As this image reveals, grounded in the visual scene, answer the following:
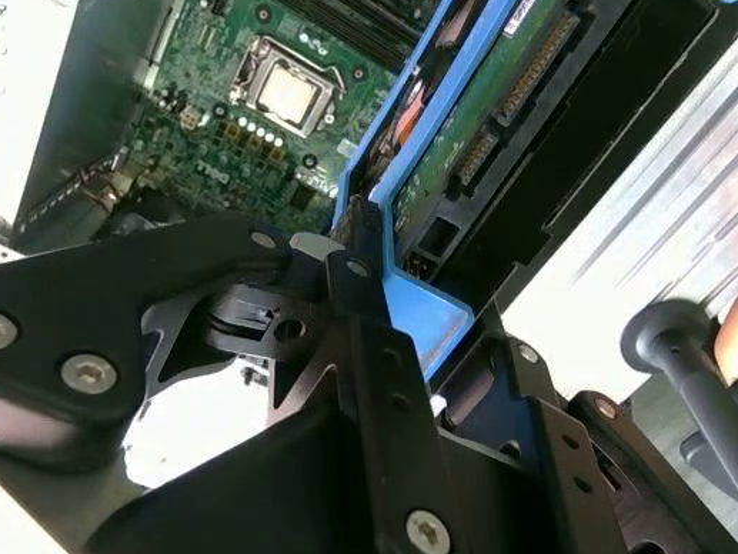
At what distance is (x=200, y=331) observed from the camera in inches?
4.19

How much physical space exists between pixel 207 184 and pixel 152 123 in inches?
2.34

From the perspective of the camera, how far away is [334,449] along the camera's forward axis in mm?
79

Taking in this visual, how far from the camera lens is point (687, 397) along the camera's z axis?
0.47m

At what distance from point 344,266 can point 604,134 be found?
0.06 m

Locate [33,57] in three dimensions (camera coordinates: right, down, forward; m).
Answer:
(-0.159, -0.104, 0.270)

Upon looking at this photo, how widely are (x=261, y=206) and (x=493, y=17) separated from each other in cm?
34.0

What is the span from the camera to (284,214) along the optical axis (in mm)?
459

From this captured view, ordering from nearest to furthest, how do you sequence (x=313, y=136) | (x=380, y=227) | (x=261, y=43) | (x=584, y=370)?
1. (x=380, y=227)
2. (x=261, y=43)
3. (x=313, y=136)
4. (x=584, y=370)

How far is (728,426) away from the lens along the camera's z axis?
448mm

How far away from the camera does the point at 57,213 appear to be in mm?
362

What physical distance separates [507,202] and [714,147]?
1.317 ft

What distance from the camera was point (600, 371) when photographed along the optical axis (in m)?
0.55

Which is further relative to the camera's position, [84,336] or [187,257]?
[187,257]

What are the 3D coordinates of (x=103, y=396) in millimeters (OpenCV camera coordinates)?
(-32, 14, 67)

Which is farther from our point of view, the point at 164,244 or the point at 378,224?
the point at 378,224

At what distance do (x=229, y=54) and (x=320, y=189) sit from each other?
11.5 cm

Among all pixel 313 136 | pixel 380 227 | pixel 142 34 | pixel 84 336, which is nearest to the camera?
pixel 84 336

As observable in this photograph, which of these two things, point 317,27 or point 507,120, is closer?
point 507,120

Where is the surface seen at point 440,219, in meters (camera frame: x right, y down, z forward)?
(0.017, -0.014, 0.135)

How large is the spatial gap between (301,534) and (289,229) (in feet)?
1.35

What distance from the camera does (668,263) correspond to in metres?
0.49

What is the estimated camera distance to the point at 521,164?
0.13 m
